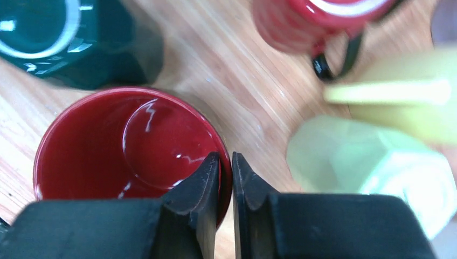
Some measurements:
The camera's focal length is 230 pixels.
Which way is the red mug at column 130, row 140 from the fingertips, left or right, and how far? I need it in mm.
Roughly 66 millimeters left for the red mug at column 130, row 140.

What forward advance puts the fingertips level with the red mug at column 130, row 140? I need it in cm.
The red mug at column 130, row 140: 2.2 centimeters.

